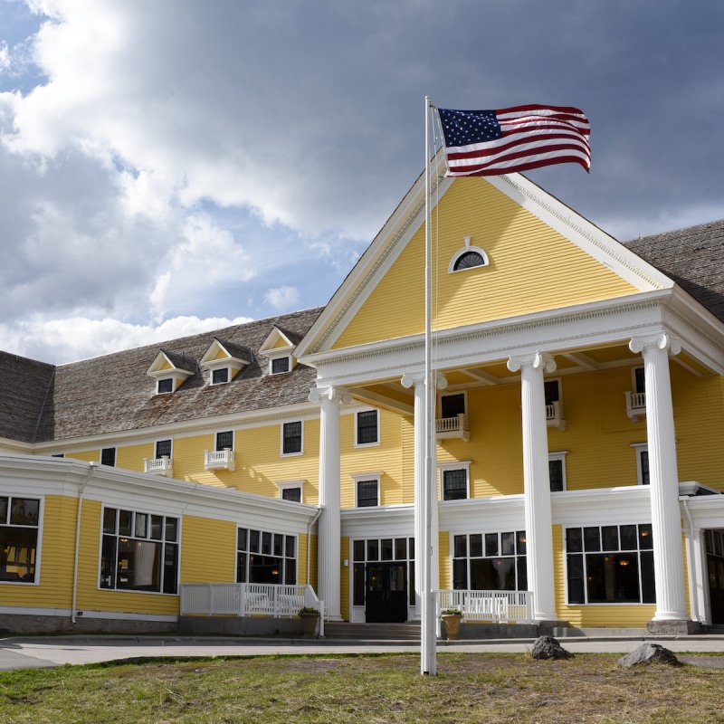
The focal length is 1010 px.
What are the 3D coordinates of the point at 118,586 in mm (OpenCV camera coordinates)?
(-7136, 6580, 29500)

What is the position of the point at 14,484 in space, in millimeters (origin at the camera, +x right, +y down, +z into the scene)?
(-9523, 3356, 27594)

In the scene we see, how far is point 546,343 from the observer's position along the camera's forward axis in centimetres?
3350

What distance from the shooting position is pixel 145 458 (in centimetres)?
5034

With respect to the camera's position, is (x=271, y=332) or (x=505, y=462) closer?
(x=505, y=462)

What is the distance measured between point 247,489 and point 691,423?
68.4 ft

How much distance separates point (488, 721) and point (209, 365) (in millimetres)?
40140

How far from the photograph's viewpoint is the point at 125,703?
13.6 metres

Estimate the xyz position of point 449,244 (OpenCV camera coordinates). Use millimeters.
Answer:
(3189, -4279, 36812)

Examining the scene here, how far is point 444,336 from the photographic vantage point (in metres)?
35.2

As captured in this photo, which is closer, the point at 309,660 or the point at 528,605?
the point at 309,660

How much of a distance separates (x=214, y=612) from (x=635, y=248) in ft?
75.1

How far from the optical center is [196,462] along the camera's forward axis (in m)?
48.8

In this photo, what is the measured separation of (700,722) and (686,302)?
22.3 meters

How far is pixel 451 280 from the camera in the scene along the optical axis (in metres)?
36.3

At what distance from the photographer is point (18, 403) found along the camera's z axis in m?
55.7

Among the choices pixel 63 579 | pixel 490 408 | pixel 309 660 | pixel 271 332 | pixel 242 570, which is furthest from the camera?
pixel 271 332

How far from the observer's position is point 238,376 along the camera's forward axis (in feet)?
165

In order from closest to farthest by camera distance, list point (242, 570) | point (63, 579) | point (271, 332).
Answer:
point (63, 579) < point (242, 570) < point (271, 332)

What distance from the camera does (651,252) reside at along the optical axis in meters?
40.9

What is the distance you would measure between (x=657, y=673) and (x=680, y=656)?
10.5 ft

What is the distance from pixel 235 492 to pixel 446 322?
9495mm
